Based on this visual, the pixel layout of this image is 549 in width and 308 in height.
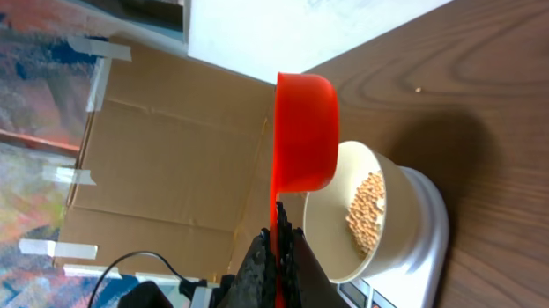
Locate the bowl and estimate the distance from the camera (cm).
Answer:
(330,245), 39.6 cm

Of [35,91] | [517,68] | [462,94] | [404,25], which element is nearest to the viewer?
[517,68]

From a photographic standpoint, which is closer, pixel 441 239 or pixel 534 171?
pixel 534 171

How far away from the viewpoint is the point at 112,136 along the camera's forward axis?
977 mm

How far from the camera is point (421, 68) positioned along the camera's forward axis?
415 millimetres

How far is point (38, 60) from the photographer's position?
2.938ft

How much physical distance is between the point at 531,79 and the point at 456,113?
77 millimetres

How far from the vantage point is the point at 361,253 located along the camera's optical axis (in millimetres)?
375

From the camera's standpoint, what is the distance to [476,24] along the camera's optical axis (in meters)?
0.35

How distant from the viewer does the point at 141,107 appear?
3.259 feet

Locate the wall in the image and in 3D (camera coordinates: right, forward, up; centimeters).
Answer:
(344, 21), at (12.7, 51.9, 24.2)

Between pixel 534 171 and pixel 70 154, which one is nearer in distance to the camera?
pixel 534 171

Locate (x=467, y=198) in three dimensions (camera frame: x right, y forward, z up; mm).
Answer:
(206, 307, -48)

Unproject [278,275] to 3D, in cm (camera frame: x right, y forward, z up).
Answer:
(0.1, 7.3, -3.1)

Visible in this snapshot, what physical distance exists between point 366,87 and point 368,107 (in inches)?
1.88

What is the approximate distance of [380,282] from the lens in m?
0.36

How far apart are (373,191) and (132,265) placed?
3.278 ft

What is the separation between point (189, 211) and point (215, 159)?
218mm

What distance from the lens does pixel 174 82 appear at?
39.92 inches
